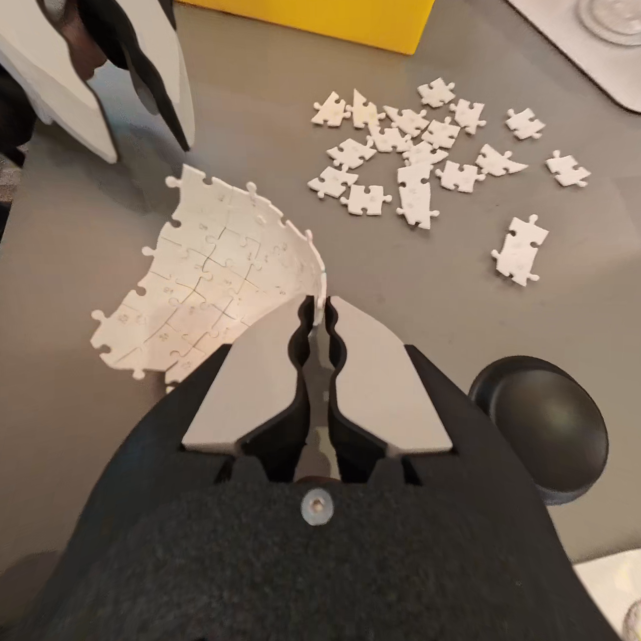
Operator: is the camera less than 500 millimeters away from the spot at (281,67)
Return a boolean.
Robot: True
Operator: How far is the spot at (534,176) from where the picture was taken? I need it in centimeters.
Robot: 23.6 centimeters.
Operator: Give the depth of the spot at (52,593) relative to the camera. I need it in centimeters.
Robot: 4.2 centimeters.
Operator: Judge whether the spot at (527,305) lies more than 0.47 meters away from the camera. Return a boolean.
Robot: False
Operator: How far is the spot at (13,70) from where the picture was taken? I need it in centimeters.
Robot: 11.3 centimeters.
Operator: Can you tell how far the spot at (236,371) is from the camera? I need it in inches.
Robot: 3.3 inches.
